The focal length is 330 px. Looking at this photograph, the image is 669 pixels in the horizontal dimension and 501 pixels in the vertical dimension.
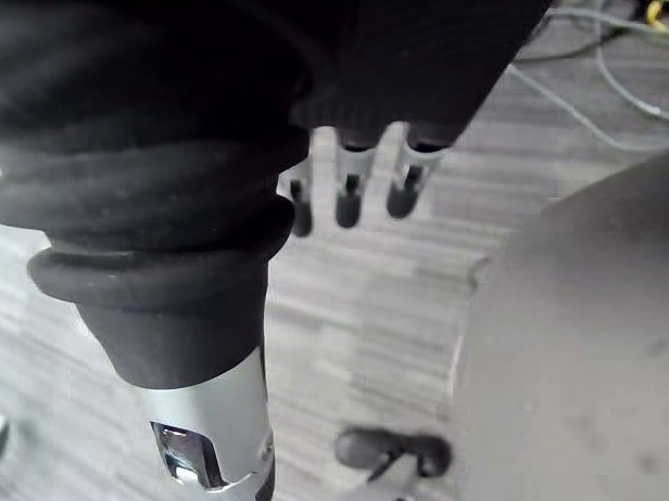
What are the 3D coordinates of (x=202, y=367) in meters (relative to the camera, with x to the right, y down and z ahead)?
(-0.026, 0.023, 0.062)

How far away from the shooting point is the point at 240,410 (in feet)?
0.235

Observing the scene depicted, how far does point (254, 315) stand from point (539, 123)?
27.21 inches

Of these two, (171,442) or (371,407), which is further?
(371,407)

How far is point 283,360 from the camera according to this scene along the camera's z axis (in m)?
0.653

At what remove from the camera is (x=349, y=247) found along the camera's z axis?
2.139 ft

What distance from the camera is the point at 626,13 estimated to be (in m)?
0.557

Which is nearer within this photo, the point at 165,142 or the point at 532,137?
the point at 165,142

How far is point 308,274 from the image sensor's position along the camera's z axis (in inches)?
26.29

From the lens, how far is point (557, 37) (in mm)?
613

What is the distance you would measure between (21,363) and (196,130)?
4.141 feet

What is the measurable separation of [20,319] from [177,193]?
1270 mm

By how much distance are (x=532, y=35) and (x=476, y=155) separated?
243 mm

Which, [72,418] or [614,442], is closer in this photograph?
[614,442]

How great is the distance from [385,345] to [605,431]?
0.465m

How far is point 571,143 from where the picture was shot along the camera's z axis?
0.576 metres

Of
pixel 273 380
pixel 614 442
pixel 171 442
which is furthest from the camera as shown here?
pixel 273 380

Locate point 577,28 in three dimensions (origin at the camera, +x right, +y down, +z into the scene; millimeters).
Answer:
(428, -392, 602)

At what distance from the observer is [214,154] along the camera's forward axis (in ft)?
0.147

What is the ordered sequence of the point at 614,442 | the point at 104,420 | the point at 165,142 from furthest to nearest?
the point at 104,420 → the point at 614,442 → the point at 165,142

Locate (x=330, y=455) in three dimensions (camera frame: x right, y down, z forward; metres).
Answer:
(-0.007, 0.381, 0.595)

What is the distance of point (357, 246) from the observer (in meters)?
0.647

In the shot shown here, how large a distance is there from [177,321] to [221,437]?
0.033 meters
